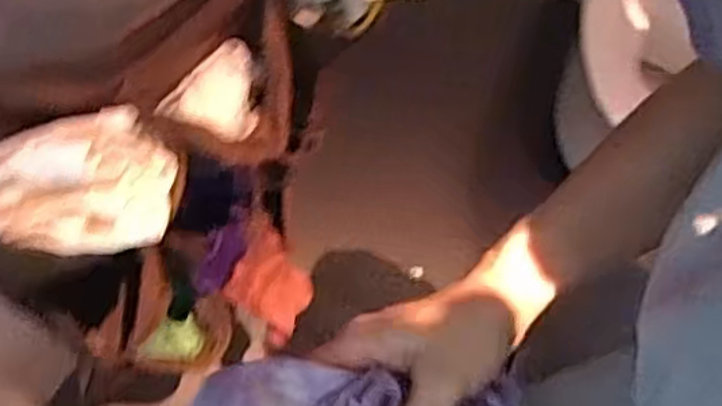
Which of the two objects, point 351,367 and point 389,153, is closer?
point 351,367

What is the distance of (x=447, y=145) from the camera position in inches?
67.63

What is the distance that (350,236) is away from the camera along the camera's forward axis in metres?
1.62

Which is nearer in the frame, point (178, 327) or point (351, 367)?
point (351, 367)

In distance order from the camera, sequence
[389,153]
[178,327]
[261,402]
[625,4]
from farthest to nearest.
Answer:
[389,153], [625,4], [178,327], [261,402]

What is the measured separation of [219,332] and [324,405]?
20.33 inches

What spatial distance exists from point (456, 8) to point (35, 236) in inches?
58.88

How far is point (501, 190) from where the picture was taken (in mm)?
1700

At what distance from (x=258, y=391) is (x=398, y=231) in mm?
1218

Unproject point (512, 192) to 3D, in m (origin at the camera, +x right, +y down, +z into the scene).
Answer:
(0.298, -0.026, 1.704)

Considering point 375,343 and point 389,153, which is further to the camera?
point 389,153

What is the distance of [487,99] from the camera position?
172.7 cm

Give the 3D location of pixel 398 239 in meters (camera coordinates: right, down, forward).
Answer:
(0.067, 0.069, 1.632)

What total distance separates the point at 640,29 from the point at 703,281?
1.23 meters

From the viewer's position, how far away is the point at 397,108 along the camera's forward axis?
1693mm

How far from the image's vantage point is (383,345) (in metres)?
0.44

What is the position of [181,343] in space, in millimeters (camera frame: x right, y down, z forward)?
(-210, 162, 923)

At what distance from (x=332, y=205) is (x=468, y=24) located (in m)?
0.51

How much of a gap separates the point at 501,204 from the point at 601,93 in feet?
1.01

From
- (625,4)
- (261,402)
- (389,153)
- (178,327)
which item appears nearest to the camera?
(261,402)

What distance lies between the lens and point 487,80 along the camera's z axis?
68.48 inches

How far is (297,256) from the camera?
1.56 m

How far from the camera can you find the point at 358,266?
56.30 inches
